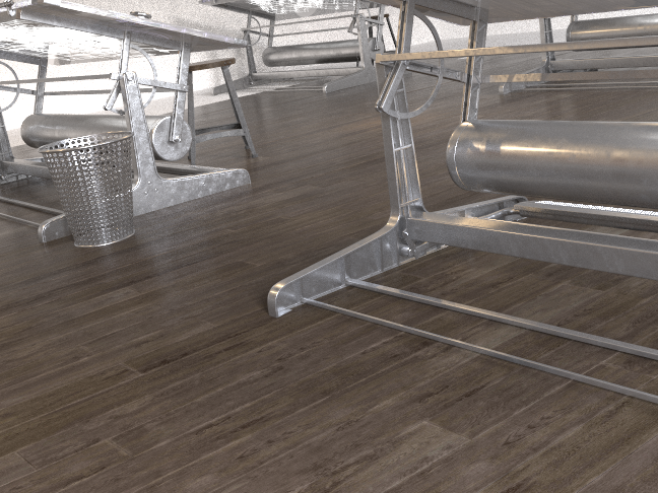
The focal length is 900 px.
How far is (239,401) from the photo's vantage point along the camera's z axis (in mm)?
1799

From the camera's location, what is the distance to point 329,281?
7.75 ft

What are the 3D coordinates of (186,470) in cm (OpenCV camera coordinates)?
(-24, 38, 156)

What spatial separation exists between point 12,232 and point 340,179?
1.38 metres

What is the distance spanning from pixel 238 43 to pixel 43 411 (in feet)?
7.05

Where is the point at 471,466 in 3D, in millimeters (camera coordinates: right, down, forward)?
(223, 343, 1457)

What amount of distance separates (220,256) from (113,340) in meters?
0.68

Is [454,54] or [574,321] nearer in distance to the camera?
[574,321]

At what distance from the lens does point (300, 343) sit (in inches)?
80.6

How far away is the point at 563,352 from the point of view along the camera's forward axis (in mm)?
1813

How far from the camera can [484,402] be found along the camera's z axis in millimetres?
1654

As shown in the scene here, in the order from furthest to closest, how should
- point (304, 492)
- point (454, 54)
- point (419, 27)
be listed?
point (419, 27), point (454, 54), point (304, 492)

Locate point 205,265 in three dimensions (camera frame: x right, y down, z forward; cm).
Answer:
(-38, 6, 278)

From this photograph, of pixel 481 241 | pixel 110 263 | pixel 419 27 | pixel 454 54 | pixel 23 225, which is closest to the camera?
pixel 454 54

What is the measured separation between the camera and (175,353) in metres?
2.09

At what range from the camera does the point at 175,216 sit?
3.53m

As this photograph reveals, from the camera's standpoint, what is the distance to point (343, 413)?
5.53 ft

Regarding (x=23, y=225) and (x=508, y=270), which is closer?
(x=508, y=270)

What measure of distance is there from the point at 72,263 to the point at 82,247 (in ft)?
0.67

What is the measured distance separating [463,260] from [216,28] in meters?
7.61

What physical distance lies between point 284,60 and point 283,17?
61 cm

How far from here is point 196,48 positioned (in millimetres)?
3891

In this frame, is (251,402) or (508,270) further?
(508,270)
